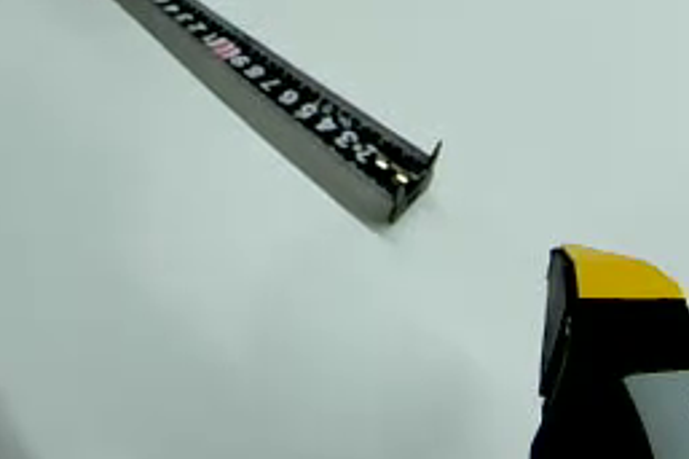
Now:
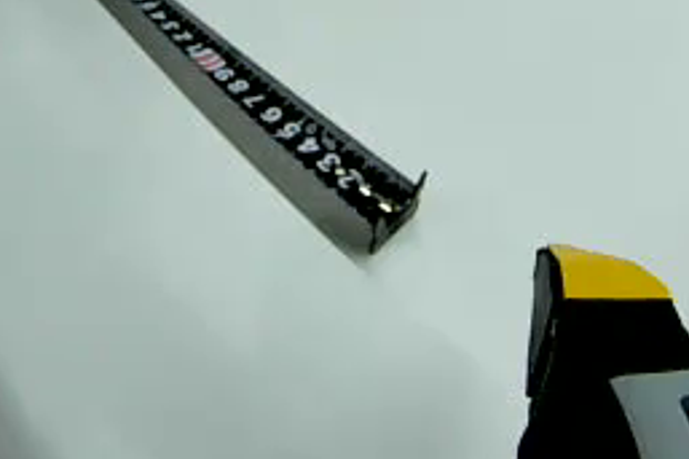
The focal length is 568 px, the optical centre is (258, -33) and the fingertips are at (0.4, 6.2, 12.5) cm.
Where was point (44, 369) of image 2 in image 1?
[32, 368]
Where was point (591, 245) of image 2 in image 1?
[605, 246]
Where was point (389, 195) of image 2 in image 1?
[405, 167]
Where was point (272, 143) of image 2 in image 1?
[290, 123]
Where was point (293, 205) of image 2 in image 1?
[312, 181]
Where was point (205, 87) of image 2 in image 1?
[222, 73]
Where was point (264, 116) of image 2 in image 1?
[281, 99]
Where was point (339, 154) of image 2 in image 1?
[355, 131]
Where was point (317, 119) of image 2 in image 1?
[333, 99]
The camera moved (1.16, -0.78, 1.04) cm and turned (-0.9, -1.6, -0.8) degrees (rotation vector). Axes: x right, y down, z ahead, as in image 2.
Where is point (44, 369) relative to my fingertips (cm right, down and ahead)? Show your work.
Match in image 1: (32, 368)
Lens distortion: too large to triangulate
Depth by eye ≈ 13.5 cm
Right of the camera ≈ -6.7 cm
Down from the camera ≈ 12.5 cm
From the fingertips = (right, down, depth) − fingertips = (-6.7, 12.5, 13.5) − (0.4, 6.2, 12.5) = (-7.1, 6.3, 1.0) cm
Between the fingers? no
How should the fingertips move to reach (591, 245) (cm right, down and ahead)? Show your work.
Match in image 1: (605, 246)
Lens distortion: too large to triangulate
Depth by eye ≈ 15.4 cm
Right of the camera ≈ 11.4 cm
Down from the camera ≈ 9.6 cm
From the fingertips = (right, down, depth) − fingertips = (11.4, 9.6, 15.4) − (0.4, 6.2, 12.5) = (11.0, 3.4, 2.9) cm
Between the fingers? no
